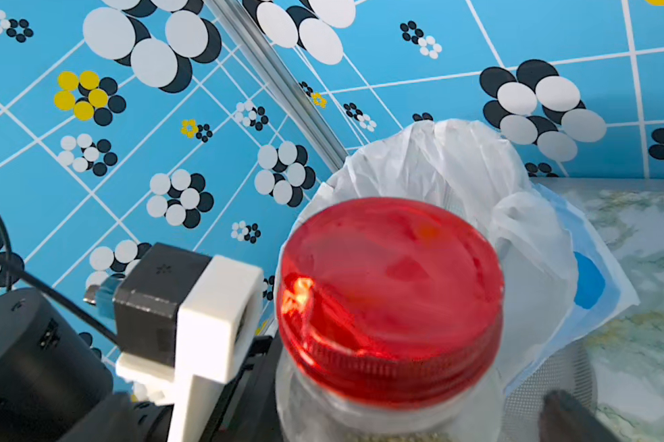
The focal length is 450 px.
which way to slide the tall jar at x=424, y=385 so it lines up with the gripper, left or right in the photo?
Left
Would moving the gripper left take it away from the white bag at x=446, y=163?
Yes
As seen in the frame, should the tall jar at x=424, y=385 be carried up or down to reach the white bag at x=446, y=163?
Up
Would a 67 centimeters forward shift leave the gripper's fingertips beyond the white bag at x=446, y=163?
Yes
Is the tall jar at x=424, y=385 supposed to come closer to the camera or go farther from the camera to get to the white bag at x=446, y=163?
Farther
